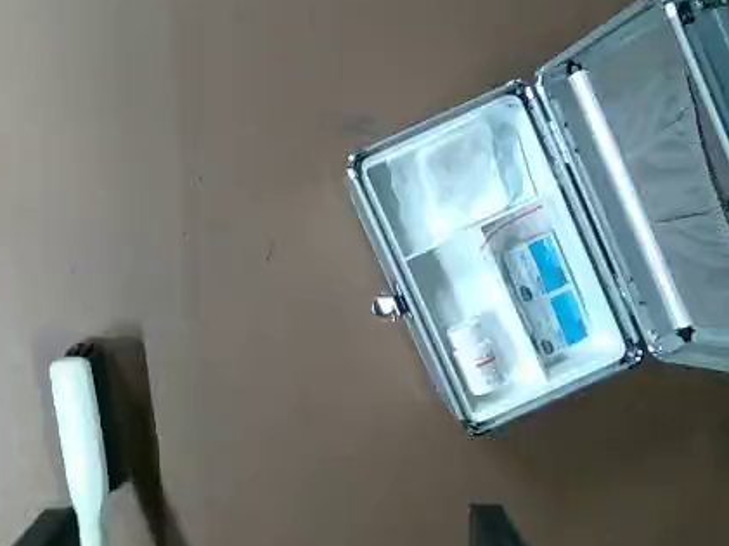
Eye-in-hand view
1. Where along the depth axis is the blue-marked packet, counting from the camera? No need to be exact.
approx. 0.58 metres
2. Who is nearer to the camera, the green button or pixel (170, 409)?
This photo doesn't show any green button.
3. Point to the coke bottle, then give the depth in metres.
I can't spot any coke bottle.
